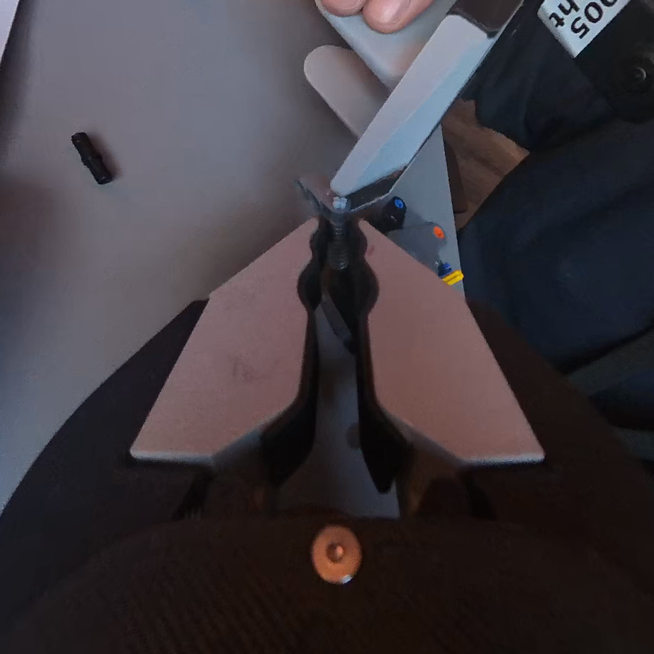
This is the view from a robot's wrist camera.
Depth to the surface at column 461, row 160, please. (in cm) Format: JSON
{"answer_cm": 174.2}
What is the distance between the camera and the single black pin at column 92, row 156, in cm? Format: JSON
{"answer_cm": 12.5}
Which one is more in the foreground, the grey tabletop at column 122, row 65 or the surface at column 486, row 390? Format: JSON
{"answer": "surface at column 486, row 390"}
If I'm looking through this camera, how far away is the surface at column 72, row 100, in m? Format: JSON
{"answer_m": 0.128}
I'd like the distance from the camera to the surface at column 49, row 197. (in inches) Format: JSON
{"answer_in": 4.7}
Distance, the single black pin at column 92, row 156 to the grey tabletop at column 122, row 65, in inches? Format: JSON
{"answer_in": 1.7}
